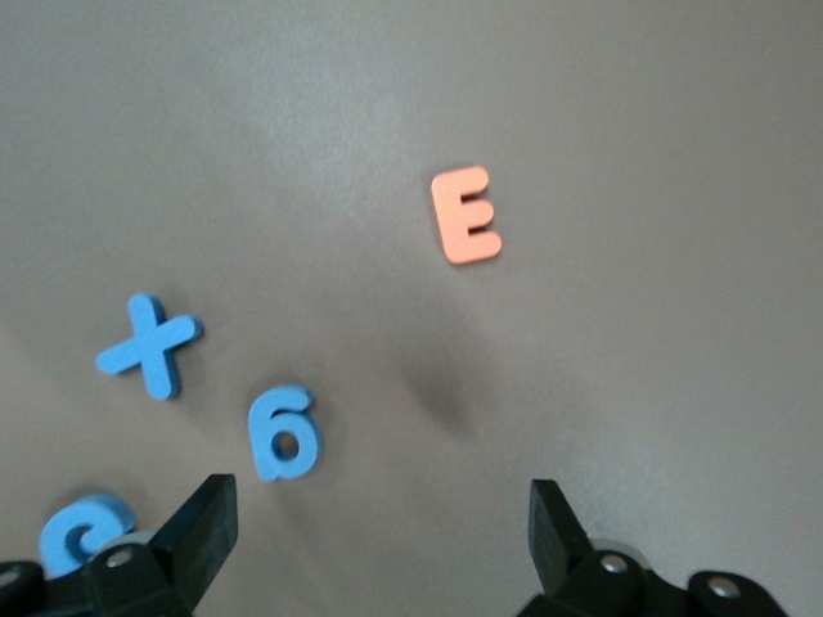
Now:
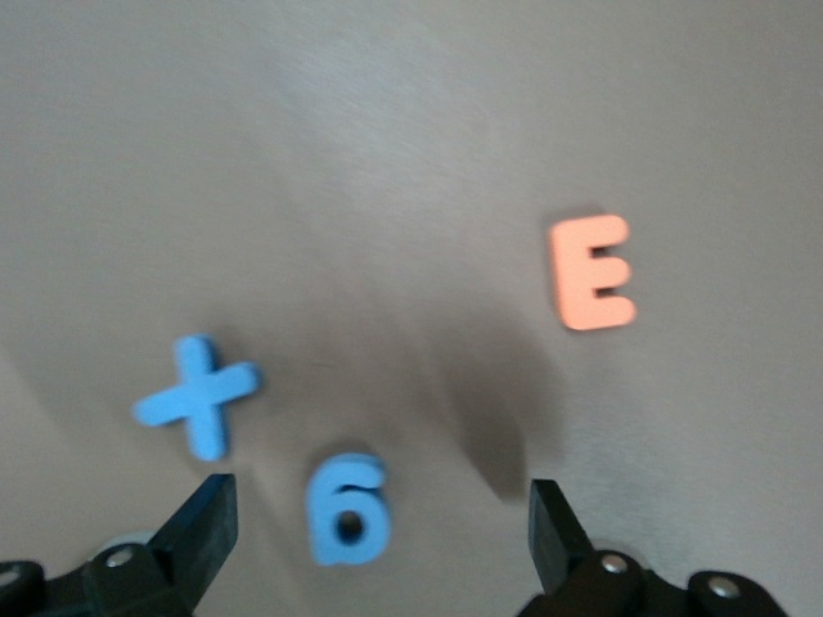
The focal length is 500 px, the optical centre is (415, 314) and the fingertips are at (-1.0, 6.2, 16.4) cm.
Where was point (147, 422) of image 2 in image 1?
[107, 371]
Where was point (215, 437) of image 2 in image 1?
[165, 379]
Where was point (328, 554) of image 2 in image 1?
[269, 471]
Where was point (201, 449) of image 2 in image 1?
[154, 390]
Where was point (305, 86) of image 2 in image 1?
[222, 84]
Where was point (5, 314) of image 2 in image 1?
out of view
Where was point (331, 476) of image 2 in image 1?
[266, 403]
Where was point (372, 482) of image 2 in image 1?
[301, 405]
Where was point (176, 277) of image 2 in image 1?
[126, 248]
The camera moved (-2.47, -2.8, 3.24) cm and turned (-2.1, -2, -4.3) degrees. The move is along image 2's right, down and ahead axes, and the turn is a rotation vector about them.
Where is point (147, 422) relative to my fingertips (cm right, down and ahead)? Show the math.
Match in image 1: (107, 371)
Lens distortion: small
With the camera's turn undone = (107, 371) rotated by (2.1, 2, 4.3) degrees = (129, 330)
Parallax in y = 330 - 422 = -92 px
Pixels from centre = 330 - 314 = 16 px
Depth = (focal length × move down - pixels from centre × move ahead) / parallax = (500 × (-2.8) - 16 × 3.24) / (-92) = (-1400 - 51.84) / (-92) = -1451.84 / (-92) = 15.8 cm
Right of the camera ≈ -8.6 cm
Down from the camera ≈ 3.5 cm
From the fingertips = (right, down, depth) - fingertips = (-8.6, 3.5, 15.8) - (-1.0, 6.2, 16.4) = (-7.6, -2.7, -0.6) cm
Would closing now pinch that exact spot? no
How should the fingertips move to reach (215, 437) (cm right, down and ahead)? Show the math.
Match in image 1: (165, 379)
Lens distortion: small
With the camera's turn undone = (165, 379) rotated by (2.1, 2, 4.3) degrees = (184, 342)
Parallax in y = 342 - 437 = -95 px
Pixels from centre = 342 - 314 = 28 px
Depth = (focal length × move down - pixels from centre × move ahead) / parallax = (500 × (-2.8) - 28 × 3.24) / (-95) = (-1400 - 90.72) / (-95) = -1490.72 / (-95) = 15.7 cm
Right of the camera = (x - centre x) × depth / focal length = (215 - 415) × 15.7 / 500 = -6.3 cm
Down from the camera = (y - centre y) × depth / focal length = (437 - 314) × 15.7 / 500 = 3.9 cm
From the fingertips = (right, down, depth) - fingertips = (-6.3, 3.9, 15.7) - (-1.0, 6.2, 16.4) = (-5.3, -2.3, -0.7) cm
Would closing now pinch that exact spot? no
